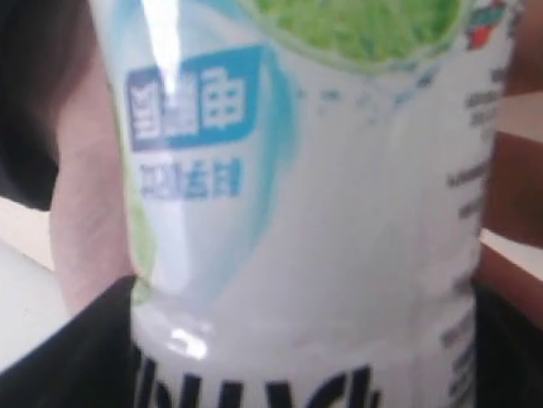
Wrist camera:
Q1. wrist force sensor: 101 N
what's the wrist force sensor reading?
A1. The wrist force sensor reads 101 N.

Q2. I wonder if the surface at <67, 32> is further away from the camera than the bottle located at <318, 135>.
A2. Yes.

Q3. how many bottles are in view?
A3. just one

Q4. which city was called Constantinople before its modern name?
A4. Istanbul was formerly called Constantinople.

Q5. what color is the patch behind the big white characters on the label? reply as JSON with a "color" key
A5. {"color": "blue"}

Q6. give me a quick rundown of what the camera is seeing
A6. A mostly white container with printed characters and a green citrus picture fills most of the view, and the print looks upside down. Blurry pinkish and brownish shapes sit on either side of it, with a pale area at the lower left. The image is soft and out of focus.

